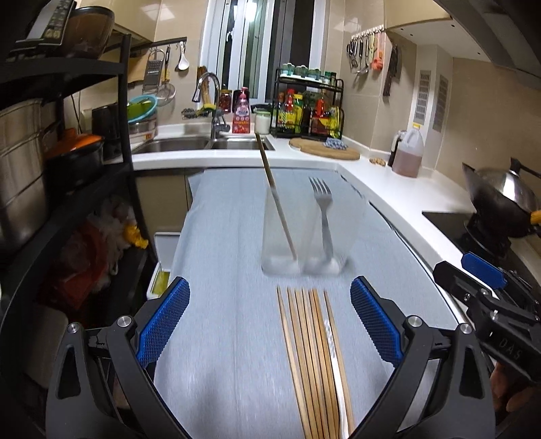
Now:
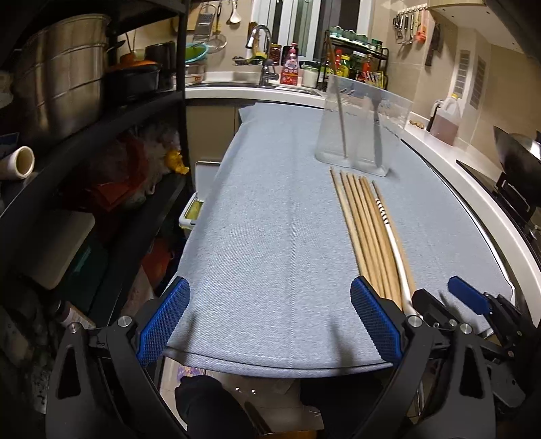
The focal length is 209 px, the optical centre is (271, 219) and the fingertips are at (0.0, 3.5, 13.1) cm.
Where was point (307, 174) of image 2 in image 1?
[253, 302]
